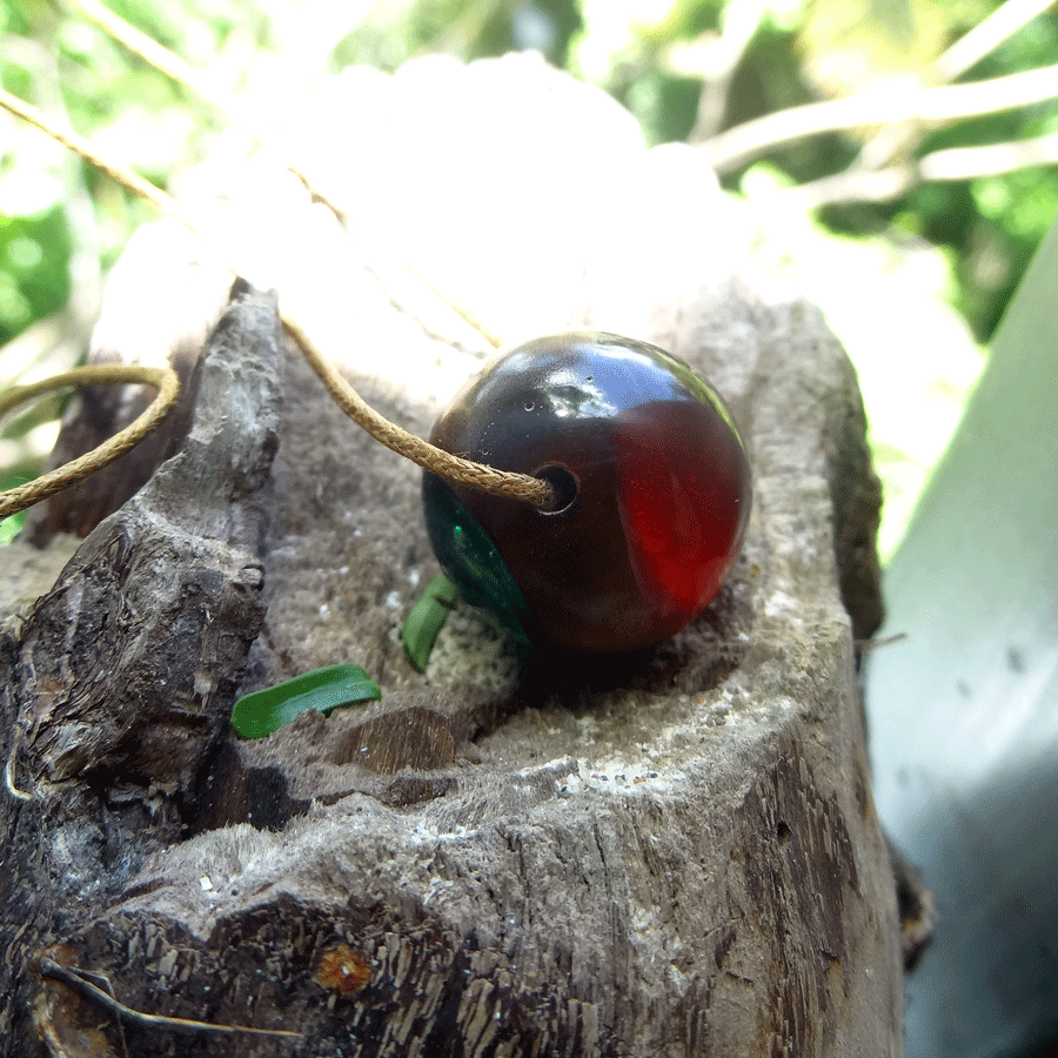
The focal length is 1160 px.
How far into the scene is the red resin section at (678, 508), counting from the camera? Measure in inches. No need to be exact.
3 inches.
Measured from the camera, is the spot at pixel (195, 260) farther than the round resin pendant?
Yes.
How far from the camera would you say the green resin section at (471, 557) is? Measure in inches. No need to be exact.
3 inches.
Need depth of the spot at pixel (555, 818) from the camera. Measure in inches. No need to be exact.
3 inches.
